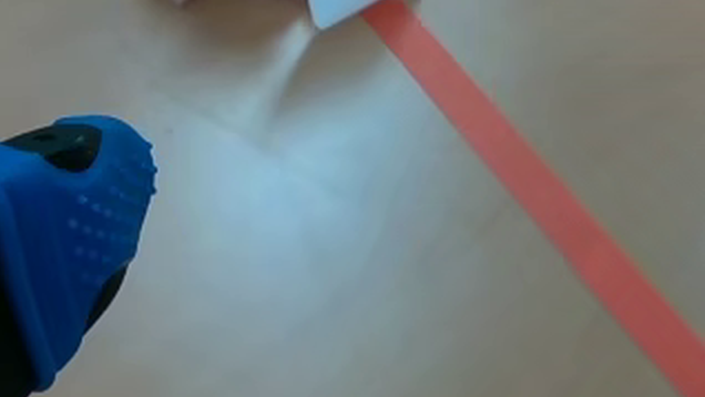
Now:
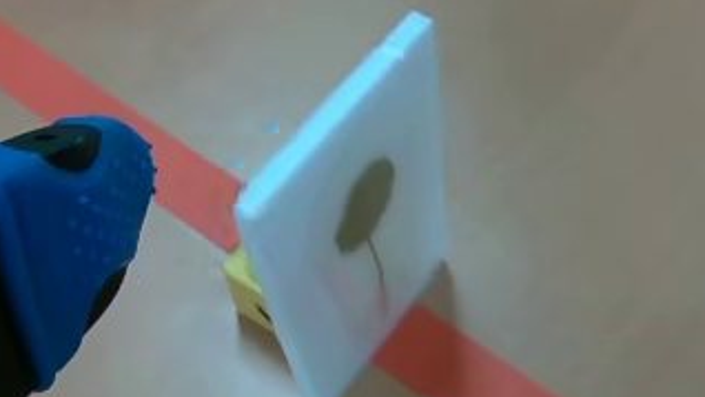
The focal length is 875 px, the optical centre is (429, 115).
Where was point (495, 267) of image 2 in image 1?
out of view
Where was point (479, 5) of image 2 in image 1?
out of view
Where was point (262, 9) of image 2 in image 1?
out of view
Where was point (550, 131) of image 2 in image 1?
out of view
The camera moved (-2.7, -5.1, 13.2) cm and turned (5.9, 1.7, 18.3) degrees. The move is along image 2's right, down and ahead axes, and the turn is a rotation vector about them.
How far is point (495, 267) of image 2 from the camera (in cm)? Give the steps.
Same point in image 1: out of view, so can't triangulate
Depth by eye: about 23.6 cm
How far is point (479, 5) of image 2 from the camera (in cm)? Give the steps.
Same point in image 1: out of view, so can't triangulate
Depth by eye: about 30.8 cm
